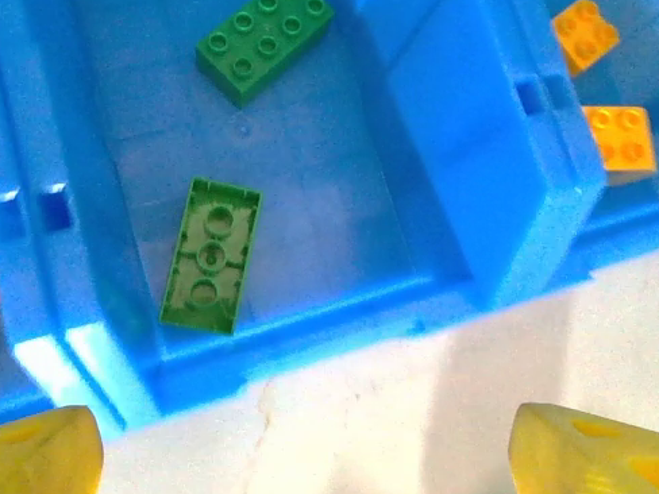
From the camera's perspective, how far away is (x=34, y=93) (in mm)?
133

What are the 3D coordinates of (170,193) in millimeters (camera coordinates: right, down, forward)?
(-74, -25, 242)

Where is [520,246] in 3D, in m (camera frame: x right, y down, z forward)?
(0.063, 0.000, 0.181)

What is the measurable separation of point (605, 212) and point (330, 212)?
15.1 cm

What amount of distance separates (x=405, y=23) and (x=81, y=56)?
0.457 ft

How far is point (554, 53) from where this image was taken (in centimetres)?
17.1

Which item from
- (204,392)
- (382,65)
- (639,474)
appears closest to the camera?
(639,474)

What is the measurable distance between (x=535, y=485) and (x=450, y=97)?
0.144 m

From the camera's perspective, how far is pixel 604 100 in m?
0.305

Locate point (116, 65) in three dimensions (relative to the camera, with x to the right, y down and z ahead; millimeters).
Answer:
(-102, -87, 245)

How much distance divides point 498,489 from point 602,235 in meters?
0.130

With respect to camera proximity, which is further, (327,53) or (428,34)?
(327,53)

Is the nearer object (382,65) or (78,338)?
(78,338)

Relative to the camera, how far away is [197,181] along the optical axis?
226mm

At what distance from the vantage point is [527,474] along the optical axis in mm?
91

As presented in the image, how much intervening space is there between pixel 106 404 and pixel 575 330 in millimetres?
234

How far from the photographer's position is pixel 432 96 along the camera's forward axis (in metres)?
0.208

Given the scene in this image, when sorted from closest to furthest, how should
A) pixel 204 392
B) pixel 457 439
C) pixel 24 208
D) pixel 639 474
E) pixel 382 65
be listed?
pixel 639 474, pixel 24 208, pixel 204 392, pixel 382 65, pixel 457 439

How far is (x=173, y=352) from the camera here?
9.02 inches

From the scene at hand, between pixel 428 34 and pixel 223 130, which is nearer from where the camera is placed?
pixel 428 34

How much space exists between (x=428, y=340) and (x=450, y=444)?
50 millimetres

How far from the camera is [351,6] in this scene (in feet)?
0.841

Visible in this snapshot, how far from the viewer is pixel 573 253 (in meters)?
0.227
